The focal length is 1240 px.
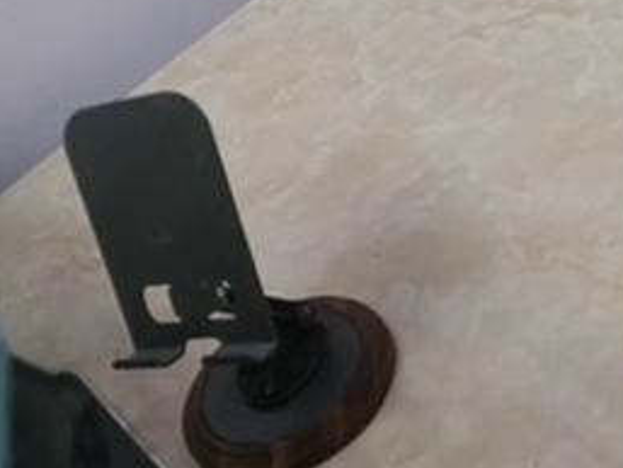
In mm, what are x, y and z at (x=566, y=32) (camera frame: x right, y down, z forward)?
(125, -100, 603)

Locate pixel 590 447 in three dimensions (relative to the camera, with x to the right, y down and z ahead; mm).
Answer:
(95, 72, 409)

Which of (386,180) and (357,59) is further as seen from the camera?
(357,59)

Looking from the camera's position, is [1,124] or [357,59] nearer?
[357,59]

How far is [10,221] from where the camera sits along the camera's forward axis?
28.14 inches

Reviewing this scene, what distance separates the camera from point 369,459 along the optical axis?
0.45 m

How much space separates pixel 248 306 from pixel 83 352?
172 mm

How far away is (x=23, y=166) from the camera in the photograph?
0.80 m

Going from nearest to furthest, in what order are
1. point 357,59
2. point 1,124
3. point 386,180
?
point 386,180
point 357,59
point 1,124

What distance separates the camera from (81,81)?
805 millimetres

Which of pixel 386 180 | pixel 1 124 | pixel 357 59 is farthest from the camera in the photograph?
pixel 1 124

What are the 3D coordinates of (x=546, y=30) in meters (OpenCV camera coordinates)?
(0.117, -0.103, 0.613)

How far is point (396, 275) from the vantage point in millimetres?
522

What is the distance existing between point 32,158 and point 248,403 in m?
0.38

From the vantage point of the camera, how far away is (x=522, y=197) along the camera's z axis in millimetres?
523

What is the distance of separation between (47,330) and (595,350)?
0.960 feet

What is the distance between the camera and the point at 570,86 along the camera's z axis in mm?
568

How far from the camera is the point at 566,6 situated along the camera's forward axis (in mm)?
621

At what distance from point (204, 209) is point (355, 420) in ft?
0.33

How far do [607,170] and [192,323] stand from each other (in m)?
0.19

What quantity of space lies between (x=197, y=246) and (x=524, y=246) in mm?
141

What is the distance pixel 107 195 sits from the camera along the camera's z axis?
44.8 centimetres
